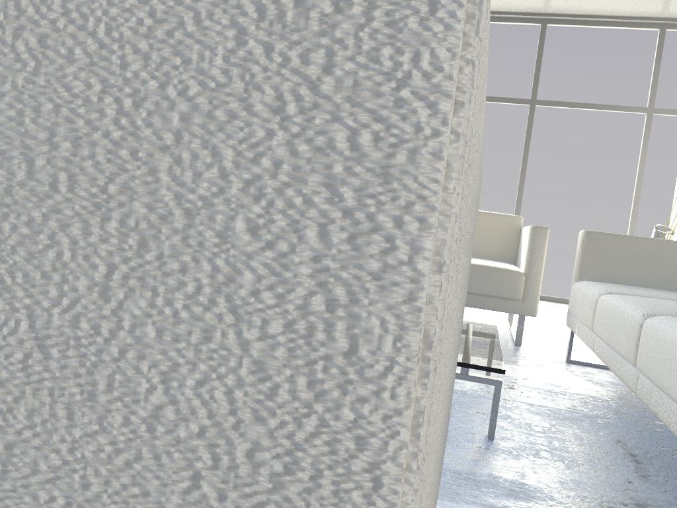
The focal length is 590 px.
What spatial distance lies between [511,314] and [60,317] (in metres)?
3.62

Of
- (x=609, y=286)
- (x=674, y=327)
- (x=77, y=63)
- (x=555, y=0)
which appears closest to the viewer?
(x=77, y=63)

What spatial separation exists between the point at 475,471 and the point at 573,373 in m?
1.30

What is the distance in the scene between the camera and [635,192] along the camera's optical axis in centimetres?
503

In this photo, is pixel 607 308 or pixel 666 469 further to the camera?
pixel 607 308

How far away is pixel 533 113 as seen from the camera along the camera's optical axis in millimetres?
5209

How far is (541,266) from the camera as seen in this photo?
9.24ft

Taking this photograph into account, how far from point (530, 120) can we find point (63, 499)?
5489 millimetres

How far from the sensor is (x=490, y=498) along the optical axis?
1.15 metres

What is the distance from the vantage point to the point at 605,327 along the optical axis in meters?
1.81

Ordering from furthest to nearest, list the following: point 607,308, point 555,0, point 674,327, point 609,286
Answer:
point 555,0, point 609,286, point 607,308, point 674,327

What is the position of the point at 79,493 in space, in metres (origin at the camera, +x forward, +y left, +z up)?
(0.18, 0.08, -0.07)

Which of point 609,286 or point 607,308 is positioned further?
point 609,286

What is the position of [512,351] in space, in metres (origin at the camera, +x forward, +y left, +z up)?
(2.69, -0.80, -0.45)

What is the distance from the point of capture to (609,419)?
1.80 metres

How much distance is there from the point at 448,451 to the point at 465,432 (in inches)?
6.2

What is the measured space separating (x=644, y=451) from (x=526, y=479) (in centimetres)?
48

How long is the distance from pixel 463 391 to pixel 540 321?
85.8 inches

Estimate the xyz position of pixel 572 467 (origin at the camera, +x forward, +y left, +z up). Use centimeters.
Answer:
(137, -54, -50)

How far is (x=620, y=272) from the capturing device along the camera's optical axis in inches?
99.6

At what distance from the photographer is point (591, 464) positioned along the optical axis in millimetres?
1398

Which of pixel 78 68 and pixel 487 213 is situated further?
pixel 487 213

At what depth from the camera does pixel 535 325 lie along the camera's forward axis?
3.66 meters
